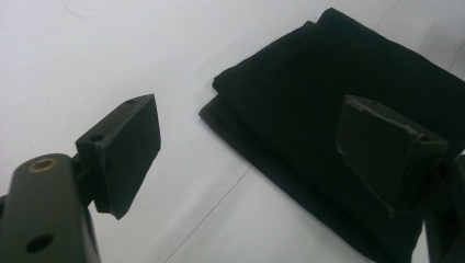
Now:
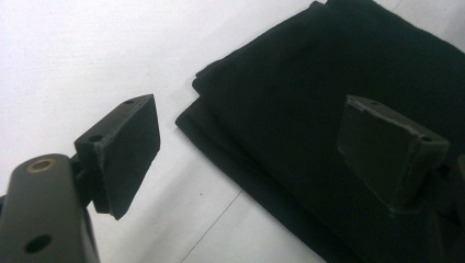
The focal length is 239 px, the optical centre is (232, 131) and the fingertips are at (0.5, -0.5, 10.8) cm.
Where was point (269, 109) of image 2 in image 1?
[272, 103]
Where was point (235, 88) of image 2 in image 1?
[245, 87]
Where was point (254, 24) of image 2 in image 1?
[260, 40]
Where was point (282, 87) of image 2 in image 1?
[282, 86]
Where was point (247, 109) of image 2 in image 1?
[255, 103]
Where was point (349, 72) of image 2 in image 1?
[337, 75]
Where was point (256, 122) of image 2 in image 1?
[262, 113]
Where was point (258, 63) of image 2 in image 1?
[263, 68]
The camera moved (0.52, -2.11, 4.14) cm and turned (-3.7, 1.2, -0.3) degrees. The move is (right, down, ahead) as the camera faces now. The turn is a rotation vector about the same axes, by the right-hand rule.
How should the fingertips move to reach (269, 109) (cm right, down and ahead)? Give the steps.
Match in image 1: (272, 103)
Lens distortion: small
Corrected for the turn = (272, 103) rotated by (3.7, -1.2, 0.3) degrees = (267, 88)
Parallax in y = 88 - 109 = -21 px
Pixels from centre = 88 - 131 = -43 px
Depth = (focal length × move down - pixels from centre × move ahead) / parallax = (239 × (-2.11) - (-43) × 4.14) / (-21) = (-504.29 - (-178.02)) / (-21) = -326.27 / (-21) = 15.5 cm
Right of the camera = (x - centre x) × depth / focal length = (269 - 232) × 15.5 / 239 = 2.4 cm
Down from the camera = (y - centre y) × depth / focal length = (109 - 131) × 15.5 / 239 = -1.4 cm
Offset = (right, down, depth) - fingertips = (2.4, -1.4, 15.5) - (0.5, -0.5, 10.8) = (1.9, -0.9, 4.7) cm
Between the fingers? no
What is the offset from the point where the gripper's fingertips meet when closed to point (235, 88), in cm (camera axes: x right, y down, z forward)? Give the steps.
Match in image 1: (245, 87)
Lens distortion: small
Corrected for the turn = (245, 87) rotated by (3.7, -1.2, 0.3) degrees = (240, 71)
Parallax in y = 71 - 88 = -17 px
Pixels from centre = 71 - 131 = -60 px
Depth = (focal length × move down - pixels from centre × move ahead) / parallax = (239 × (-2.11) - (-60) × 4.14) / (-17) = (-504.29 - (-248.4)) / (-17) = -255.89 / (-17) = 15.1 cm
Right of the camera = (x - centre x) × depth / focal length = (235 - 232) × 15.1 / 239 = 0.2 cm
Down from the camera = (y - centre y) × depth / focal length = (88 - 131) × 15.1 / 239 = -2.7 cm
Offset = (right, down, depth) - fingertips = (0.2, -2.7, 15.1) - (0.5, -0.5, 10.8) = (-0.3, -2.2, 4.3) cm
Between the fingers? no
